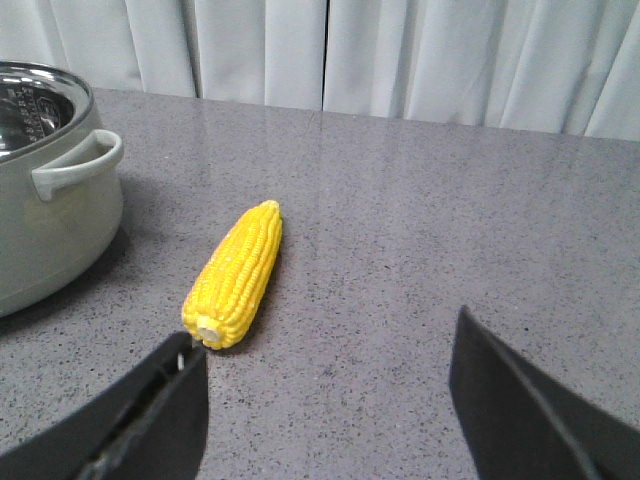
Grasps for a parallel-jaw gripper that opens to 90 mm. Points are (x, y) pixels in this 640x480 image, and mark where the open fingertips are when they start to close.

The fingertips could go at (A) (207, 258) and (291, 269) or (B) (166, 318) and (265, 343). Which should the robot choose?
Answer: A

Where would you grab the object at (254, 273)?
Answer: [[204, 260], [292, 275]]

